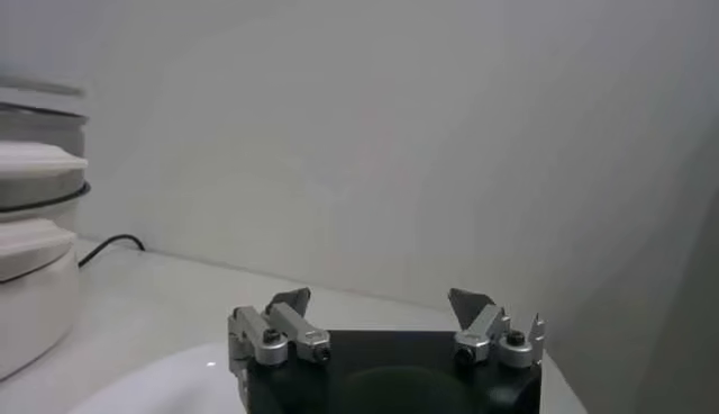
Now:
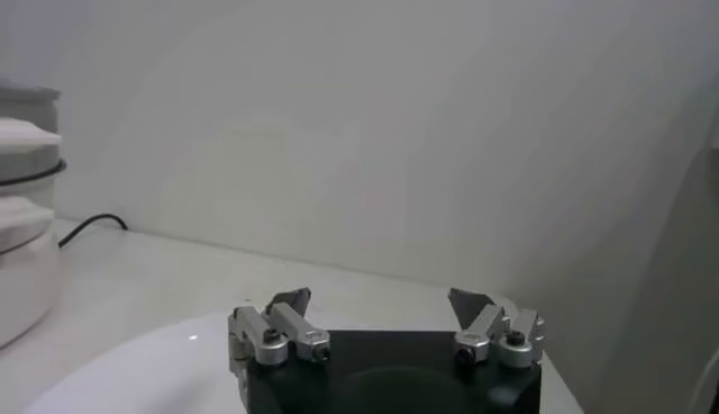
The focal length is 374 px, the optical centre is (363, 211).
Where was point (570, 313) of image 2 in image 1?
[594, 340]
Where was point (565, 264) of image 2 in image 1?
[588, 289]
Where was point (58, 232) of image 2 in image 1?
[79, 253]
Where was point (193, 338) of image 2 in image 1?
[211, 364]
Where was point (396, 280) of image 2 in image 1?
[412, 304]
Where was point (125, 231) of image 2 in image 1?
[142, 251]
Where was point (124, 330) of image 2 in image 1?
[139, 353]
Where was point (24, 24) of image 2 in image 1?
[56, 53]
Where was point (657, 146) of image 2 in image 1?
[682, 168]
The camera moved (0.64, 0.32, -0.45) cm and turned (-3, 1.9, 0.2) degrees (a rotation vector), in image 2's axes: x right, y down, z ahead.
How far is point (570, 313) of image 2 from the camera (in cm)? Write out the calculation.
Same point in image 1: (594, 340)
Lens distortion: small
Corrected for the turn = (594, 340) rotated by (3, -1.9, -0.2) degrees = (574, 315)
Disparity in x = 574 - 570 = 4 px, too small to triangulate
Depth ≈ 63.2 cm
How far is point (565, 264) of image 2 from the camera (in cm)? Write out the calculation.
Same point in image 1: (588, 289)
Lens distortion: small
Corrected for the turn = (588, 289) rotated by (3, -1.9, -0.2) degrees = (570, 267)
Disparity in x = 570 - 565 = 5 px, too small to triangulate
Depth ≈ 61.1 cm
